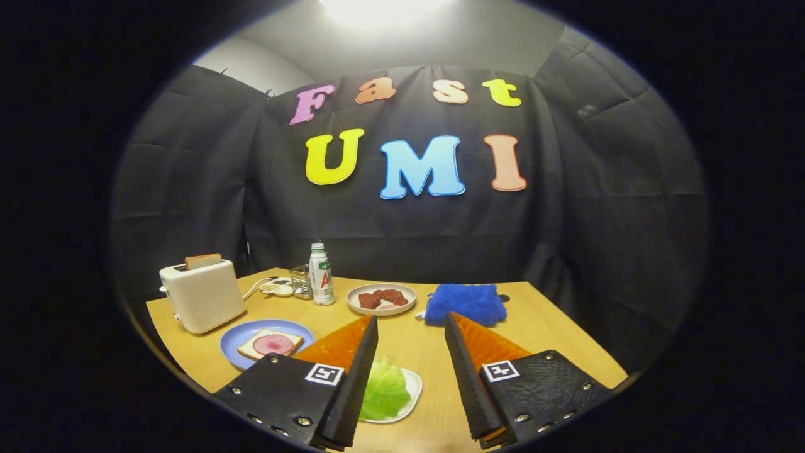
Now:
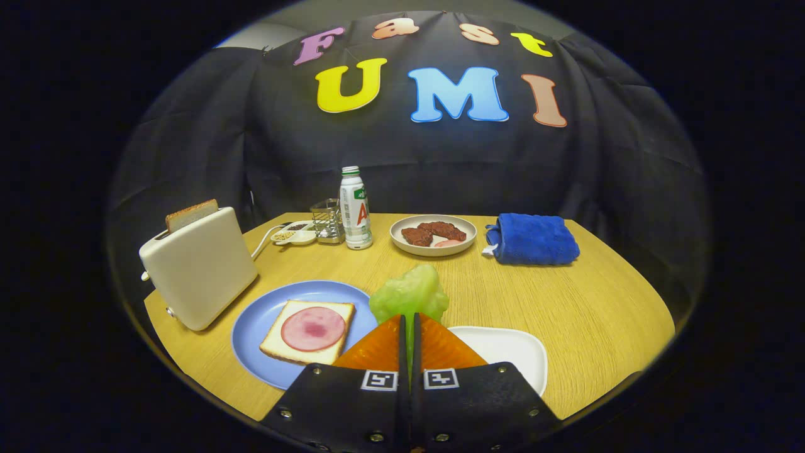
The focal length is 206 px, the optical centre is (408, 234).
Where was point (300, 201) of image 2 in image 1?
[287, 259]
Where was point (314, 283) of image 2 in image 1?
[280, 324]
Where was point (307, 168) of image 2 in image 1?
[295, 232]
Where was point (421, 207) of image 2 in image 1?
[384, 274]
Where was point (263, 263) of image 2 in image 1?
[251, 303]
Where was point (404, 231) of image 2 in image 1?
[360, 296]
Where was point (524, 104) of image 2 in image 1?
[483, 170]
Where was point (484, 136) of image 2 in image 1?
[443, 209]
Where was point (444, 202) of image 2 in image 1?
[406, 270]
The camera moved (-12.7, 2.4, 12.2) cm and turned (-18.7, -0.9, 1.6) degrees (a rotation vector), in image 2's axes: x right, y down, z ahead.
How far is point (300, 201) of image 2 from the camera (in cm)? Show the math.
Match in image 1: (287, 259)
Lens distortion: too large to triangulate
Depth by eye ≈ 80.9 cm
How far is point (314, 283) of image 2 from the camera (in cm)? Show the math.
Match in image 1: (280, 324)
Lens distortion: too large to triangulate
Depth by eye ≈ 29.4 cm
